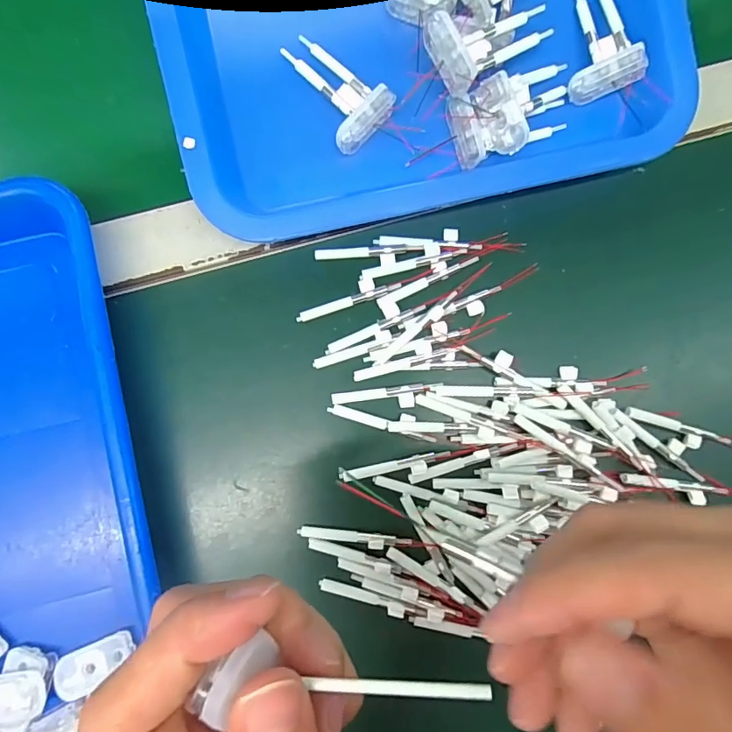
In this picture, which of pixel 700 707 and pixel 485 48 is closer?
pixel 700 707

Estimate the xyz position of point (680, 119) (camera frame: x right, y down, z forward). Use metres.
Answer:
(0.160, -0.125, 0.248)

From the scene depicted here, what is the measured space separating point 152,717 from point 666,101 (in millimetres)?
323

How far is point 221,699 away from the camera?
10.3 cm

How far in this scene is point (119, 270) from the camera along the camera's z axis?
0.888 feet

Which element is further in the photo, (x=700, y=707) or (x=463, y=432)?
(x=463, y=432)

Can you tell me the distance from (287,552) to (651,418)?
206 millimetres

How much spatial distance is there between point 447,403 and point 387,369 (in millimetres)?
37

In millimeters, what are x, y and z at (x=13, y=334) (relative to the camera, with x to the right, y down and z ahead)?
(-190, -17, 262)

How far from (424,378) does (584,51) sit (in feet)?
0.657

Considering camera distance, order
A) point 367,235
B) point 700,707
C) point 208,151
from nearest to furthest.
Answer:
point 700,707, point 208,151, point 367,235

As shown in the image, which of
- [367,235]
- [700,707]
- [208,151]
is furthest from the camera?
[367,235]

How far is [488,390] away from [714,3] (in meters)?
0.989

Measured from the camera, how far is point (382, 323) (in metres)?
0.266

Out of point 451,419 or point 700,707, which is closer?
point 700,707

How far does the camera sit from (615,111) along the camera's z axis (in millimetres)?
262

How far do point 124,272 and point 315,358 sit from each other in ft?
0.386

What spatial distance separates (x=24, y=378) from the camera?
10.21 inches

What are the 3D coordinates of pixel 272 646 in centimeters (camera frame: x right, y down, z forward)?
(-2.3, 7.0, 12.2)

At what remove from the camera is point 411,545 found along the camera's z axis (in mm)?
254

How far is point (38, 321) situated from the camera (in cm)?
26.3

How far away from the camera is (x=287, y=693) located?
107mm

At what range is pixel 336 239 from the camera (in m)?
0.271
